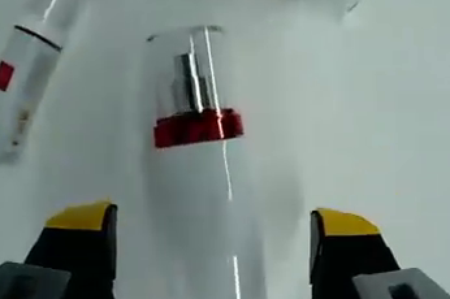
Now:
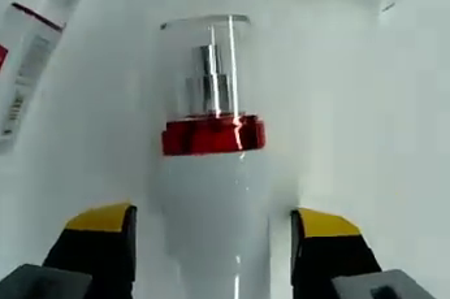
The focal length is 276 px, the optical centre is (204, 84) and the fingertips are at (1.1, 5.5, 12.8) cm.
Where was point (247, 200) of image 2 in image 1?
[231, 186]
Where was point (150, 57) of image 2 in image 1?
[140, 67]
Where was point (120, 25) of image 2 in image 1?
[112, 42]
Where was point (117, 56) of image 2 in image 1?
[111, 69]
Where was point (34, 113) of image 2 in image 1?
[38, 127]
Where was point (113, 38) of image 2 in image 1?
[107, 54]
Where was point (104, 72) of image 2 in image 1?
[100, 84]
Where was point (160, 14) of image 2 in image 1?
[147, 30]
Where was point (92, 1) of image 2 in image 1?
[87, 22]
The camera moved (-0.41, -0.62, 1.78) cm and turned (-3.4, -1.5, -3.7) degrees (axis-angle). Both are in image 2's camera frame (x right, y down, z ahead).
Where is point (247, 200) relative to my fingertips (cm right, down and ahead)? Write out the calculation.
Same point in image 1: (231, 186)
Lens distortion: too large to triangulate
Depth by eye ≈ 9.1 cm
Right of the camera ≈ 1.5 cm
Down from the camera ≈ 4.1 cm
From the fingertips = (right, down, depth) − fingertips = (1.5, 4.1, 9.1) − (1.1, 5.5, 12.8) = (0.4, -1.4, -3.7) cm
If I closed now, would that point be between the fingertips? maybe
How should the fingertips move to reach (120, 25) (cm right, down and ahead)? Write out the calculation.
Same point in image 1: (112, 42)
Lens distortion: small
With the camera's turn undone = (112, 42) rotated by (3.4, 1.5, 3.7) degrees = (122, 20)
Shift in y = 20 − 25 = -5 px, too small to triangulate
Depth by eye ≈ 13.7 cm
Right of the camera ≈ -4.4 cm
Down from the camera ≈ -3.1 cm
From the fingertips = (right, down, depth) − fingertips = (-4.4, -3.1, 13.7) − (1.1, 5.5, 12.8) = (-5.5, -8.6, 0.9) cm
If I closed now, would that point be between the fingertips? no
